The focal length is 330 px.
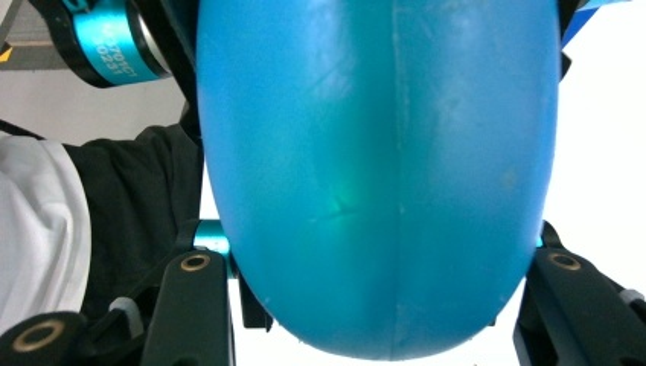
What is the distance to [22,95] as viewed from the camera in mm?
1266

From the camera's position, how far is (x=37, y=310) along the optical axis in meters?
0.276

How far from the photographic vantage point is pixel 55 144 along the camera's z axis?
1.120 feet

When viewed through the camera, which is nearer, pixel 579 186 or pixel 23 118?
pixel 579 186

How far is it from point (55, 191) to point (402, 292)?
1.215ft

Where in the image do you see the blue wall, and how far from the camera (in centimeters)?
(374, 176), 4.9 centimeters

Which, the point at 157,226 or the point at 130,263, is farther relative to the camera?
the point at 157,226

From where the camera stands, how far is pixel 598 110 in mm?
347

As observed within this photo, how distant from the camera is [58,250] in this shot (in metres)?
0.297

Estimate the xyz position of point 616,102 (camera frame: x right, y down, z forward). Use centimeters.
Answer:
(31.2, -8.4, 34.9)

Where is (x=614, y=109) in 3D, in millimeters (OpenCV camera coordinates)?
(308, -77, 346)

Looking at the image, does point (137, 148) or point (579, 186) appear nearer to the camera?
point (579, 186)

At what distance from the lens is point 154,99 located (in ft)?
3.973

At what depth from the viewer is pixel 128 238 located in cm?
33.6

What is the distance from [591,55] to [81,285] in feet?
1.905

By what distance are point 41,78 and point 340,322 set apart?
1.708 meters

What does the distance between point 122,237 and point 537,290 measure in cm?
36.7

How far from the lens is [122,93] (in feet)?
4.044
